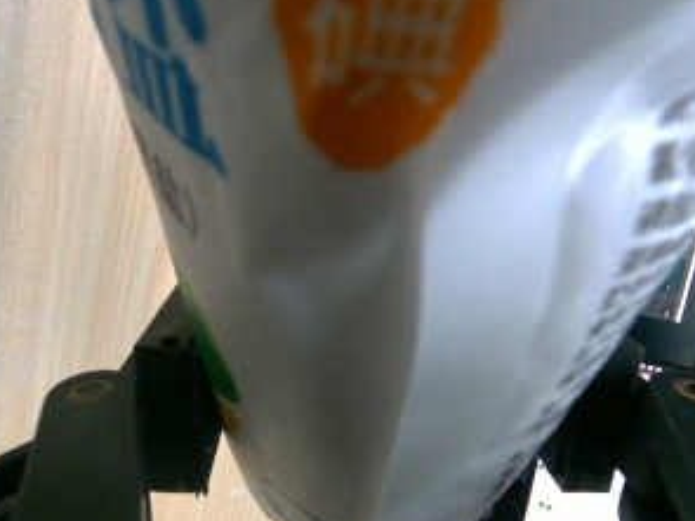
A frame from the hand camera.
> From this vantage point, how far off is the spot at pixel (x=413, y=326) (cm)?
about 4.8 centimeters
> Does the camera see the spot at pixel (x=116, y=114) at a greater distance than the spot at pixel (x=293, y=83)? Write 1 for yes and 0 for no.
1
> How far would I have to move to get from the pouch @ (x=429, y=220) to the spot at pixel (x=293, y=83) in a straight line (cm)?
about 1.5 centimeters
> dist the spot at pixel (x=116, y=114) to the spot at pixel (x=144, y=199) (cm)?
about 3.4 centimeters
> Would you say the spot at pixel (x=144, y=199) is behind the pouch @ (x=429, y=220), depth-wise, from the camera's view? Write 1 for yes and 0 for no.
1
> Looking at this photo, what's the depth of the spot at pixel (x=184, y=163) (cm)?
about 4.8 centimeters
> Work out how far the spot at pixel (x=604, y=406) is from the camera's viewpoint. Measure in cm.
about 7.7 centimeters
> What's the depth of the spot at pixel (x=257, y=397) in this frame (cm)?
about 6.4 centimeters
